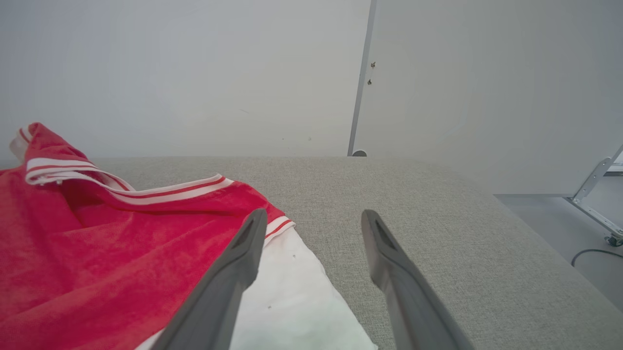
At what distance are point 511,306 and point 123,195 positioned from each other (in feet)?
1.146

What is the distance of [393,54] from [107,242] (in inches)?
23.23

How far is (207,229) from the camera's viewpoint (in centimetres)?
21.4

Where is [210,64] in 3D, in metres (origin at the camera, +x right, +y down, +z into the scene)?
(-0.194, -0.212, 0.466)

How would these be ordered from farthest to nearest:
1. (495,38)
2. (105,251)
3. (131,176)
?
(495,38) > (131,176) > (105,251)

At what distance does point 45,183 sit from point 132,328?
6.04 inches

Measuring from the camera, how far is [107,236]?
0.192 m

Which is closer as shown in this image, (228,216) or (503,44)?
(228,216)

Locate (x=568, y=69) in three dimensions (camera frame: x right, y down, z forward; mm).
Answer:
(692, -281, 608)

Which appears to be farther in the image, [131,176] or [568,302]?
[131,176]

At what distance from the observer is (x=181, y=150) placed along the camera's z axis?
55.3 centimetres

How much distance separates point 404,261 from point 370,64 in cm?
54.9

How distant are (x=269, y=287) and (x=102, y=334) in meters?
0.100

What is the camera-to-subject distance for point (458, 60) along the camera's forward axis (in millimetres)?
563

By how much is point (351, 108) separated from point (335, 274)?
0.429 meters

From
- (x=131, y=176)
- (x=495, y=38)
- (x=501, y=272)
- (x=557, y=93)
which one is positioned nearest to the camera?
(x=501, y=272)

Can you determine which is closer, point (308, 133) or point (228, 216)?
point (228, 216)

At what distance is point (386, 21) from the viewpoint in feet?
1.629

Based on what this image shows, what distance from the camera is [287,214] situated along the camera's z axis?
255mm

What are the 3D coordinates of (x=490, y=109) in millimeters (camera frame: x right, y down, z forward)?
(491, -175, 645)

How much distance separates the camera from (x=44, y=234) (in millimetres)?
178

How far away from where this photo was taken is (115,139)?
0.518m

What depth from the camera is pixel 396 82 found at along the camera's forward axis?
0.573 m
